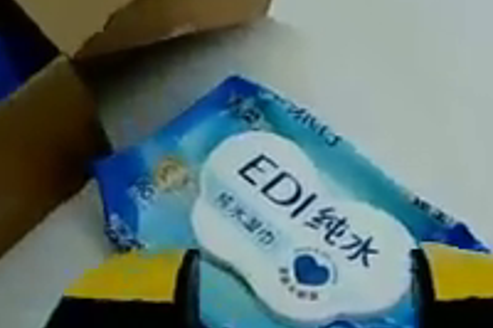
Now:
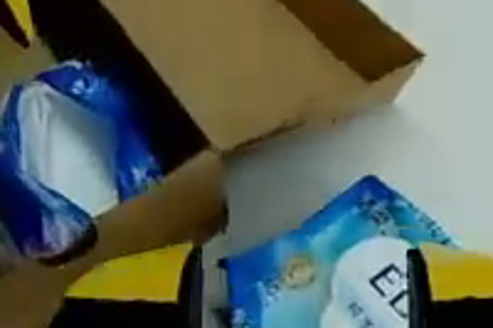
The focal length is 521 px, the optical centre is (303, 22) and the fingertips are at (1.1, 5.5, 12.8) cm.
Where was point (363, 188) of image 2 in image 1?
[228, 89]
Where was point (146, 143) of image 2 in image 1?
[18, 73]
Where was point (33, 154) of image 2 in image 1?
out of view
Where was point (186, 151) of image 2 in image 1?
[41, 65]
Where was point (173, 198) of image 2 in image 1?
[29, 105]
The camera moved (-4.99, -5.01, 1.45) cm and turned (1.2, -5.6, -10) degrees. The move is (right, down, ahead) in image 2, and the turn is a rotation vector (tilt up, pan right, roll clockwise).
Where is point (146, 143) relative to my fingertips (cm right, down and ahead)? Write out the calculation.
Same point in image 1: (18, 73)
Lens distortion: noticeable, but triangulation still works here
Corrected for the turn = (18, 73) rotated by (-1.2, 5.6, 10) degrees = (75, 38)
Parallax in y = 38 − 143 = -105 px
Pixels from centre = 38 − 22 = 16 px
Depth = (focal length × move down − pixels from centre × move ahead) ÷ parallax = (521 × (-5.01) − 16 × 1.45) ÷ (-105) = (-2610.21 − 23.2) ÷ (-105) = -2633.41 ÷ (-105) = 25.1 cm
Right of the camera ≈ -8.0 cm
Down from the camera ≈ 6.1 cm
Offset = (right, down, depth) − fingertips = (-8.0, 6.1, 25.1) − (1.1, 5.5, 12.8) = (-9.1, 0.6, 12.3) cm
Would closing now pinch that exact spot? no
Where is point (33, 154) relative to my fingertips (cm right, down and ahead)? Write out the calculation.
Same point in image 1: out of view, so can't triangulate
Estimated depth ≈ 23.0 cm
Right of the camera ≈ -13.5 cm
Down from the camera ≈ 6.6 cm
Offset = (right, down, depth) − fingertips = (-13.5, 6.6, 23.0) − (1.1, 5.5, 12.8) = (-14.6, 1.1, 10.2) cm
Would closing now pinch that exact spot? no
